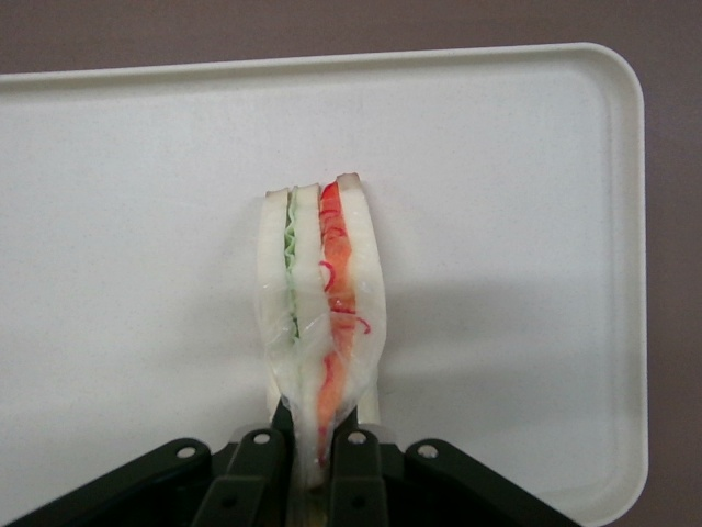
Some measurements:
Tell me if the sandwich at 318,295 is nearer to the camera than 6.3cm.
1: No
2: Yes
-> 1
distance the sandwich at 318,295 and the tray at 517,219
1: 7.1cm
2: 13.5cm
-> 2
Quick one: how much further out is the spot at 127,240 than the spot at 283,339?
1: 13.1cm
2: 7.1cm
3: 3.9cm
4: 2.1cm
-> 2
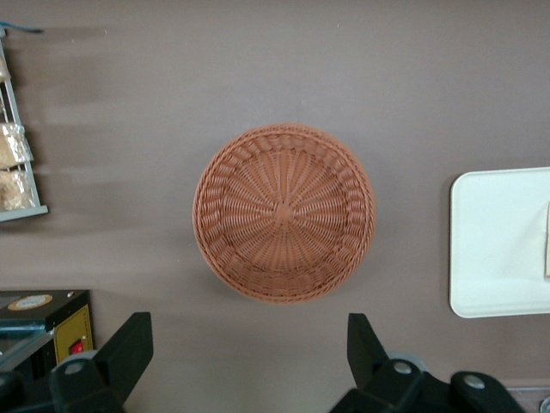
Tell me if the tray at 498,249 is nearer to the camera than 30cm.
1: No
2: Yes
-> 1
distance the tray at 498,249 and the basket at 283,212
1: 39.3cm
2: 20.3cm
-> 1
